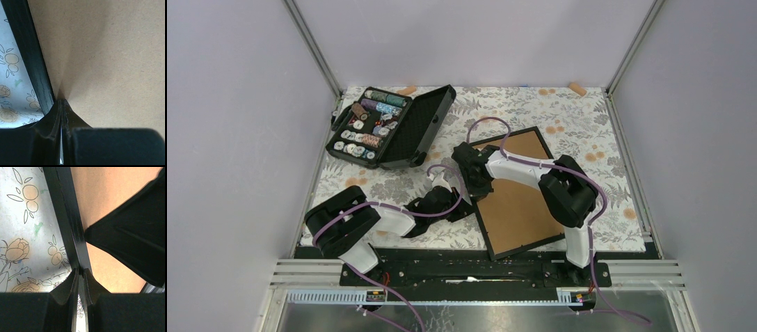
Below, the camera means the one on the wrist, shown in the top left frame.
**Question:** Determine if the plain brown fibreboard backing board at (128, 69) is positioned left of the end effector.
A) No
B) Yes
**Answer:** A)

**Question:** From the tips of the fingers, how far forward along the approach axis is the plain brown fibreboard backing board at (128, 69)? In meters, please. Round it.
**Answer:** 0.01 m

